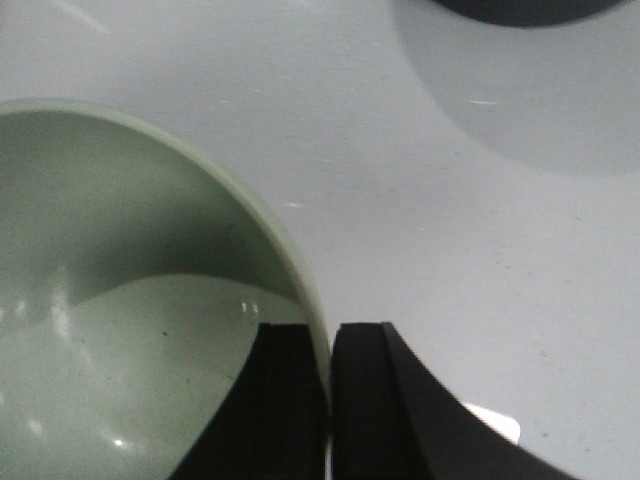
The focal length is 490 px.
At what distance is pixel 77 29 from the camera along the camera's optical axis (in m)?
0.266

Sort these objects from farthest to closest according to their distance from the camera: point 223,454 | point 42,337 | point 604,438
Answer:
point 604,438
point 42,337
point 223,454

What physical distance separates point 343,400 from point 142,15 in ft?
0.800

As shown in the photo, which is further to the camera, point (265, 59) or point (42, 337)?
point (265, 59)

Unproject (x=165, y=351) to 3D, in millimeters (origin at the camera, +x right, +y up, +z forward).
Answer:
(-54, -44, 176)

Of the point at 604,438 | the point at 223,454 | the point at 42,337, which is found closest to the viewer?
the point at 223,454

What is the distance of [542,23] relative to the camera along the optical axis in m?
0.234

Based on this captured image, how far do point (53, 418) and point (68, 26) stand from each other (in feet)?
0.674

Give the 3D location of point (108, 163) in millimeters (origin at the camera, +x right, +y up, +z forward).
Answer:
(-65, 20, 155)

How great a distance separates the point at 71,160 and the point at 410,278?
15.8cm

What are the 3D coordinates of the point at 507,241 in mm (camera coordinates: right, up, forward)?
(91, -6, 236)

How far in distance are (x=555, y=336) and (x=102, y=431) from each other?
0.196 m

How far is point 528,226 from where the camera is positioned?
0.235 meters

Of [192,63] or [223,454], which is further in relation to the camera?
[192,63]

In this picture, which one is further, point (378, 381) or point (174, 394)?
point (174, 394)

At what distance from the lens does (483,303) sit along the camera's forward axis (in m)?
0.237

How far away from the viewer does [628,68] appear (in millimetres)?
230

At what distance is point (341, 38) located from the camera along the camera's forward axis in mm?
248

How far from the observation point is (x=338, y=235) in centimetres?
24.7

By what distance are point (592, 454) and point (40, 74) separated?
0.337 metres

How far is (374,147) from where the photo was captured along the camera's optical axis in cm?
24.5

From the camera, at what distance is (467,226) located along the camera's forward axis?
0.238 metres

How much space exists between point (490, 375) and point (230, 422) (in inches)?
7.26
